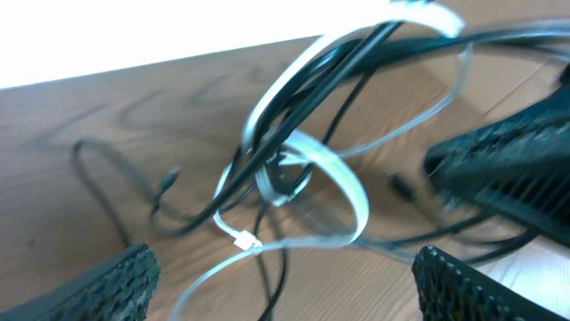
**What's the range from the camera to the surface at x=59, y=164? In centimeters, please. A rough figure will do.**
Its depth is about 32 centimeters.

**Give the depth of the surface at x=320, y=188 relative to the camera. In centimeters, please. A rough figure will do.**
It's 43 centimeters away.

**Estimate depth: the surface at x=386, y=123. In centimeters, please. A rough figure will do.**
That's 59 centimeters.

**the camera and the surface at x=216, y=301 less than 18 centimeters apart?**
no

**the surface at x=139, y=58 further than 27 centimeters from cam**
yes

